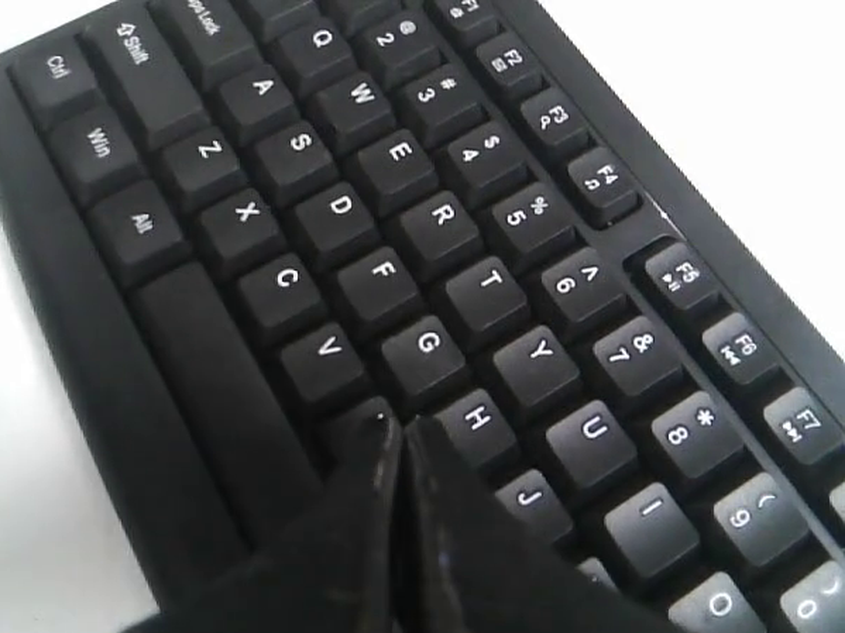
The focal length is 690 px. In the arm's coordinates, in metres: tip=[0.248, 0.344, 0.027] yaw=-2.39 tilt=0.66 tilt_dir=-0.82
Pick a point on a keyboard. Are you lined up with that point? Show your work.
Keyboard: at (295, 219)
Where the gripper would land if it went straight down: (398, 509)
Offset right in the image: about -0.024 m
Offset up in the image: about 0.062 m
Image right, in the arm's axes = (cos(yaw), sin(yaw)) = (cos(-2.39), sin(-2.39)) = (-0.731, -0.683)
Image up, in the arm's axes = (-sin(yaw), cos(yaw)) = (0.683, -0.731)
Move = offset right * image right + offset up * image up = -0.024 * (-0.731, -0.683) + 0.062 * (0.683, -0.731) = (0.060, -0.029) m
Target = tip + move = (0.248, 0.344) + (0.060, -0.029) = (0.308, 0.315) m
Length of the move = sqrt(0.060^2 + (-0.029)^2) = 0.067 m
Lined up (within 0.02 m)? 0.067 >= 0.02, so no
